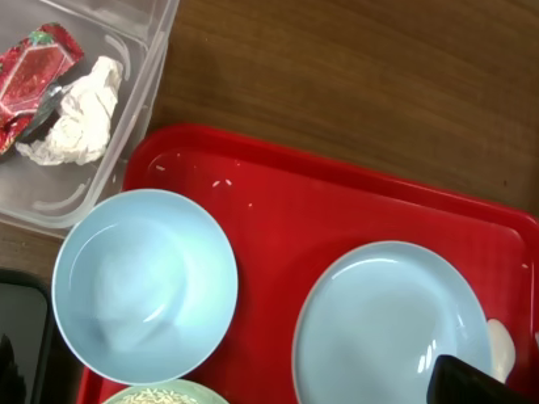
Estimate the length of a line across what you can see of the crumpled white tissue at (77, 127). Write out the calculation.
Real span ≈ 8.2 cm
Endpoints: (46, 166), (120, 75)
Span in the image = √((120 - 46)² + (166 - 75)²) = 117 px
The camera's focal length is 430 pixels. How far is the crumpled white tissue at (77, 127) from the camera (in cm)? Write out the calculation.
Distance = focal length × real span / span in the image = 430 × 8.2 / 117 = 30.1 cm
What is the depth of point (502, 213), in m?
0.400
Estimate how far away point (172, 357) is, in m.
0.280
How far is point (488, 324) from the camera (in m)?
0.384
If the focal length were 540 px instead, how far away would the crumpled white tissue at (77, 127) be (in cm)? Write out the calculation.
Distance = focal length × real span / span in the image = 540 × 8.2 / 117 = 37.8 cm
